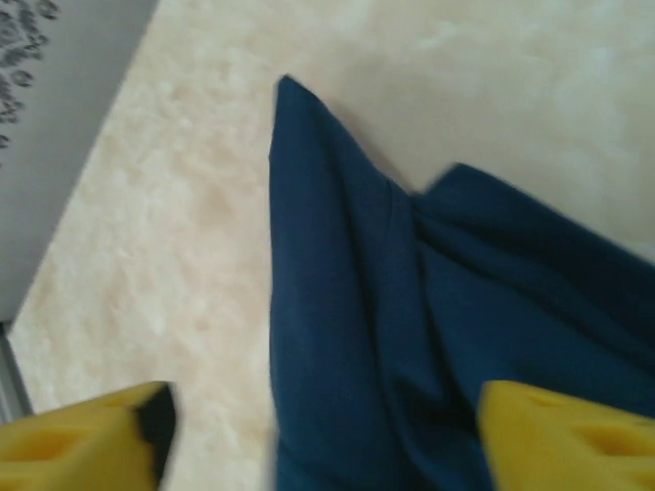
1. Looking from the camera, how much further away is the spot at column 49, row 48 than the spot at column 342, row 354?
19 centimetres
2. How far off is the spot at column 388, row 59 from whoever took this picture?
18 centimetres
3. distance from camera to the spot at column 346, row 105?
20 centimetres
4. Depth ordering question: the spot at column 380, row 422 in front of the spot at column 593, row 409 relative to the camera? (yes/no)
no
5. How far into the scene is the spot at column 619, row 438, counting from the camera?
7 centimetres
